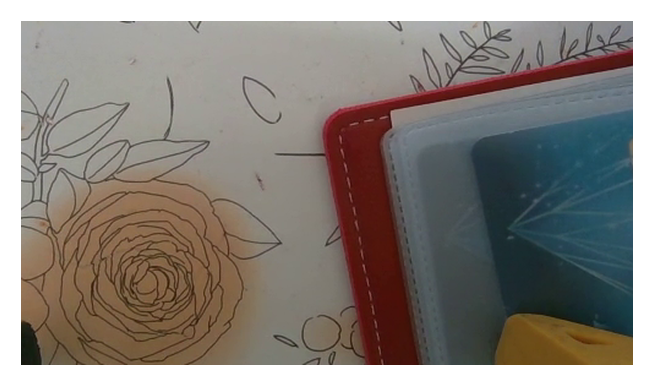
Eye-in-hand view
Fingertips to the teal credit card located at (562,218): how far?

2.4 inches

